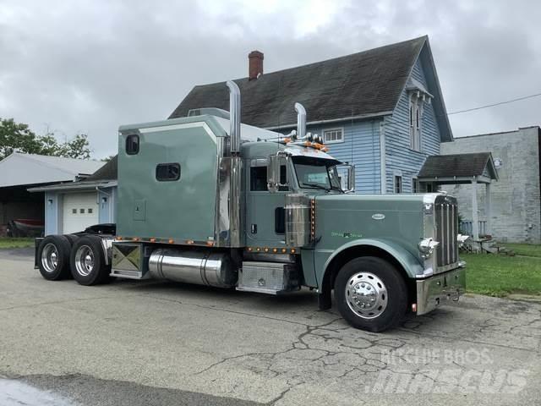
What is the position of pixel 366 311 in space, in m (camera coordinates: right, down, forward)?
(1.31, 1.49, 6.80)

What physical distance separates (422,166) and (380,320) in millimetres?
15750

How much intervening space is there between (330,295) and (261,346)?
1.87 metres

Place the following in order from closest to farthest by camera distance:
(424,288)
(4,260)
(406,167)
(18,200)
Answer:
(424,288) < (4,260) < (406,167) < (18,200)

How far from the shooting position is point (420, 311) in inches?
253

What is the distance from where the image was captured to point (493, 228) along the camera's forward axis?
1190 inches

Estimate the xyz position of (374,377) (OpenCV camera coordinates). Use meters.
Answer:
(1.03, 1.74, 4.94)

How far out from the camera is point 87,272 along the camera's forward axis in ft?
35.5

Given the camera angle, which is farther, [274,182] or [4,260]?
[4,260]

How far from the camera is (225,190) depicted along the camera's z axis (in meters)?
8.41

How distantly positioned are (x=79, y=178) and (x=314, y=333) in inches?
919

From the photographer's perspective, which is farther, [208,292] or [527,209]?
[527,209]

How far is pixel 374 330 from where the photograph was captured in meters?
6.68

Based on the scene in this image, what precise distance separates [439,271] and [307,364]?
2.71m

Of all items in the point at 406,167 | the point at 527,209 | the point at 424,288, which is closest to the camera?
the point at 424,288

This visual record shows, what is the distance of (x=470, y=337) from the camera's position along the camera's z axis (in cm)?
655

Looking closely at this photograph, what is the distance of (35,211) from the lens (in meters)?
37.2

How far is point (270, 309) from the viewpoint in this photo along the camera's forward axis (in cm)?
822

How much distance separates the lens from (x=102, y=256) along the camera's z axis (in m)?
10.5

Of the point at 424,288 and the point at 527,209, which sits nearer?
the point at 424,288

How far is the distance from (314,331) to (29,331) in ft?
12.4

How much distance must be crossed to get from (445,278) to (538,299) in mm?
3368

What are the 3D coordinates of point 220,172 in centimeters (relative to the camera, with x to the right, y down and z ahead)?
(-86, -52, 845)
